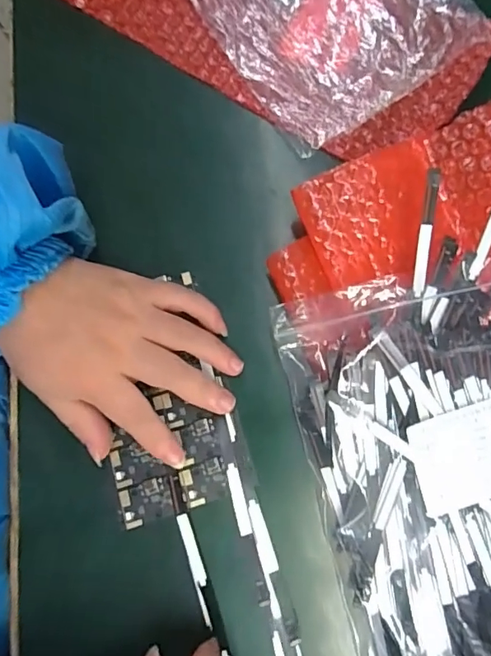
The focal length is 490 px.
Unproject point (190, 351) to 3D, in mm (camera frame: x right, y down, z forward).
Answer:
(-28, 13, 278)

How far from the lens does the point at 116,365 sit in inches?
10.46

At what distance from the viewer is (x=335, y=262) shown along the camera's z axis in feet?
0.897

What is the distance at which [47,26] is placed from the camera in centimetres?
35.6

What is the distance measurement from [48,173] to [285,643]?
0.922ft

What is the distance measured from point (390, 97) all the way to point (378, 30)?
48 millimetres

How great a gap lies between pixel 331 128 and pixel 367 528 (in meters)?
0.241

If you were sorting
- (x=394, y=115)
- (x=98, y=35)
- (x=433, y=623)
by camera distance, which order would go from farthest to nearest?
(x=98, y=35), (x=394, y=115), (x=433, y=623)

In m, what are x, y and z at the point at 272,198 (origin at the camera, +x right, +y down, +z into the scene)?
(0.020, -0.082, 0.310)

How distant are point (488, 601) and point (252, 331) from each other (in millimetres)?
193

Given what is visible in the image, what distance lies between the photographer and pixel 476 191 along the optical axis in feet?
0.894

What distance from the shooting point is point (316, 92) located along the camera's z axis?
316 mm

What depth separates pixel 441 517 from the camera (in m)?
0.252

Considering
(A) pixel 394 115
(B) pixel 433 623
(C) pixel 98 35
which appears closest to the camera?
(B) pixel 433 623

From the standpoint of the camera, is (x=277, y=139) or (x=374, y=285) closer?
(x=374, y=285)

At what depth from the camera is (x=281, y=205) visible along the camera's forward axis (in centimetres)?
31.1

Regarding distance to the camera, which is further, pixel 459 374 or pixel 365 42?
pixel 365 42

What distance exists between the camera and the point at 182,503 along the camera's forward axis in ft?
0.908

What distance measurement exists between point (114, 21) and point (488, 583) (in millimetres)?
421

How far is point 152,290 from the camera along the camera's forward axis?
28.2cm

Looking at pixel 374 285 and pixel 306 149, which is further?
pixel 306 149

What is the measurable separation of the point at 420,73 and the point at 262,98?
0.103 metres

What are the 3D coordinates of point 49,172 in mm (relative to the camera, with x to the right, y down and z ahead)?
(-105, -85, 280)
